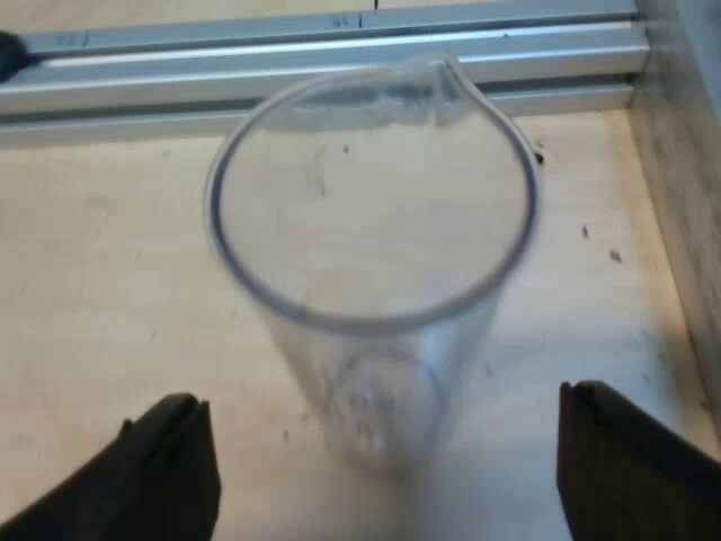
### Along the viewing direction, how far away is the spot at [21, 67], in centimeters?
24.0 cm

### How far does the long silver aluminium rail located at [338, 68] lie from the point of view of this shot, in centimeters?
23.8 cm

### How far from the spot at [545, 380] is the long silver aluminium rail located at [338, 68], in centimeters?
12.6 cm

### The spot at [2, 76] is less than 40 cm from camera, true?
Yes

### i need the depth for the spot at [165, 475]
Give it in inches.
3.7 in

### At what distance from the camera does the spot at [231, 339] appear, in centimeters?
22.0 cm

